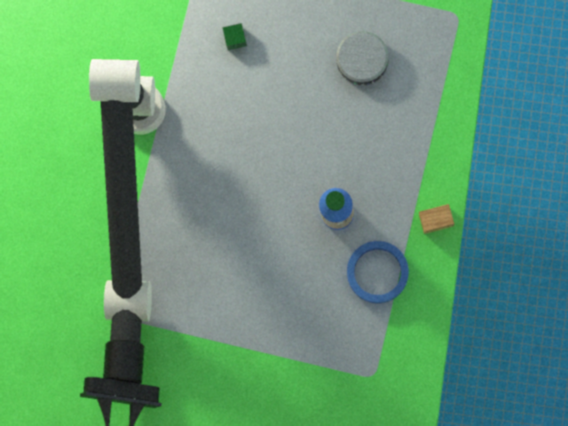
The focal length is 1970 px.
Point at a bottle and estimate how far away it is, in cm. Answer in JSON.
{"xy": [336, 209], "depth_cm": 306.5}
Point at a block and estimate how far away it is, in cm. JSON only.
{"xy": [436, 218], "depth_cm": 317.8}
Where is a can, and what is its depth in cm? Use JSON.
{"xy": [362, 58], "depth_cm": 321.7}
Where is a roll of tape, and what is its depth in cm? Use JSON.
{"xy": [377, 247], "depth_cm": 318.5}
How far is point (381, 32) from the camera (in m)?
3.26
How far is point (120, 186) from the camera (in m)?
3.02
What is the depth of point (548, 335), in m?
3.86
